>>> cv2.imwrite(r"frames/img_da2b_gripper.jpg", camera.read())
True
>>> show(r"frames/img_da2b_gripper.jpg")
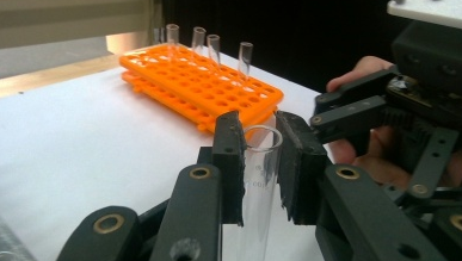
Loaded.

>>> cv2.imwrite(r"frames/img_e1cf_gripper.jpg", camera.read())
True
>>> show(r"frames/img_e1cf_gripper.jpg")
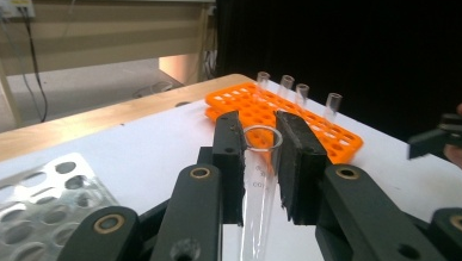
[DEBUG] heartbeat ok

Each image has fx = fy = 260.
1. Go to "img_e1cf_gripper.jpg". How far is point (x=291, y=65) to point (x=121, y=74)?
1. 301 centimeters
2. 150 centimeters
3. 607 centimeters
2. 150 centimeters
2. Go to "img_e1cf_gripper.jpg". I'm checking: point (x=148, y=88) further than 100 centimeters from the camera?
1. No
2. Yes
2. Yes
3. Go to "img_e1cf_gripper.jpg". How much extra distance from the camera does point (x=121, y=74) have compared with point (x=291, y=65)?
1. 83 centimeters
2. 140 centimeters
1. 83 centimeters
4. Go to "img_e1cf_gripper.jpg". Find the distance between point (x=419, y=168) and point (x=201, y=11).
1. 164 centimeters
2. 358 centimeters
1. 164 centimeters
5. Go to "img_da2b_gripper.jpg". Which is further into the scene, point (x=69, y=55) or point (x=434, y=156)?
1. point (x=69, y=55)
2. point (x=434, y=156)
1. point (x=69, y=55)
